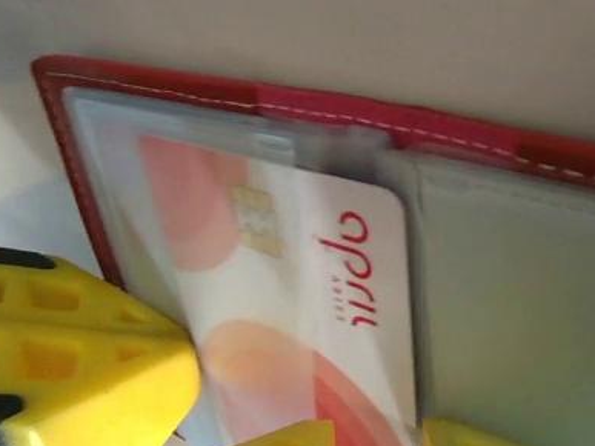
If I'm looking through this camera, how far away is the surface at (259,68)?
0.093 m

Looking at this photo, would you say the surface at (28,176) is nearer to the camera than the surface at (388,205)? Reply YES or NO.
NO

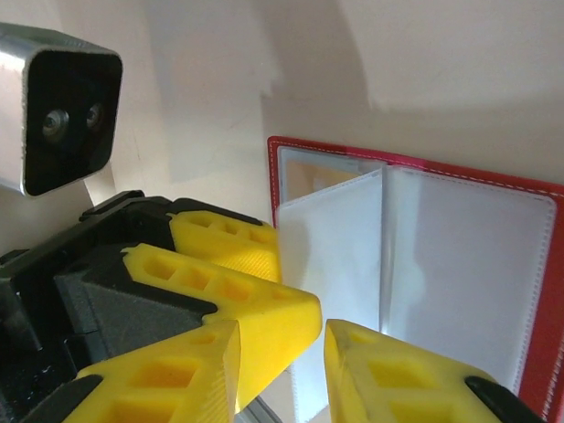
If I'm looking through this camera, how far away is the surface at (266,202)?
0.242 m

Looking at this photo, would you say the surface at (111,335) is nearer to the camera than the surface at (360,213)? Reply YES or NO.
YES

